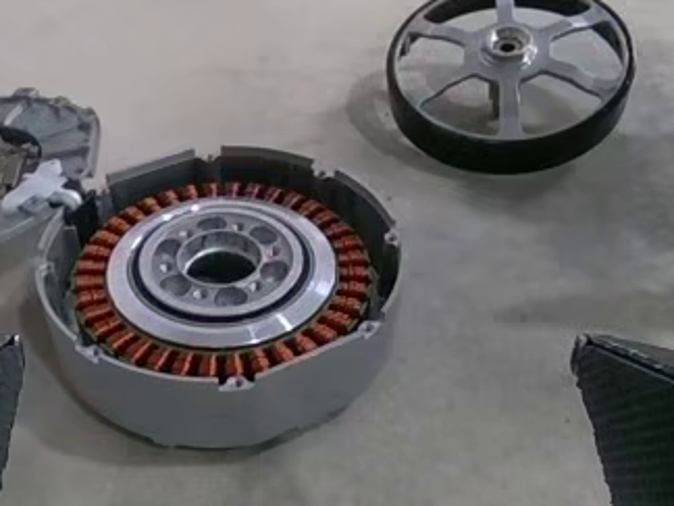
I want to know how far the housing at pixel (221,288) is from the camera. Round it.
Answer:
20 cm
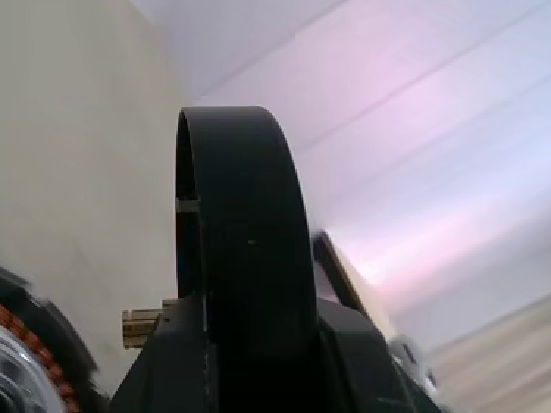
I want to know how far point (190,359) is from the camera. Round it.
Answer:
7 cm
